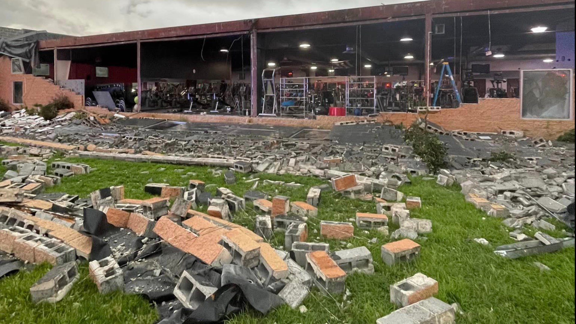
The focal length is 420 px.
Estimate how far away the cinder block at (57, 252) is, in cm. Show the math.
Opposite edges: (34, 252), (76, 252)
True size ~ 38.1 cm
Size in the image = 76 - 34 = 42 px
Distance from the camera = focal length * true size / size in the image = 420 * 38.1 / 42 = 381.0 cm
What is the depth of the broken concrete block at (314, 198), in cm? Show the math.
Opposite edges: (315, 187), (312, 205)
True size ~ 25.7 cm
Size in the image = sqrt((315 - 312)**2 + (205 - 187)**2) = 18 px
Distance from the camera = focal length * true size / size in the image = 420 * 25.7 / 18 = 599.7 cm
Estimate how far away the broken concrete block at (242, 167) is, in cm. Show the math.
Opposite edges: (232, 165), (252, 168)
True size ~ 39.9 cm
Size in the image = sqrt((252 - 232)**2 + (168 - 165)**2) = 20 px
Distance from the camera = focal length * true size / size in the image = 420 * 39.9 / 20 = 837.9 cm
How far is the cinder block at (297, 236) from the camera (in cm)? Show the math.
Opposite edges: (291, 223), (291, 250)
True size ~ 27.9 cm
Size in the image = 250 - 223 = 27 px
Distance from the camera = focal length * true size / size in the image = 420 * 27.9 / 27 = 434.0 cm
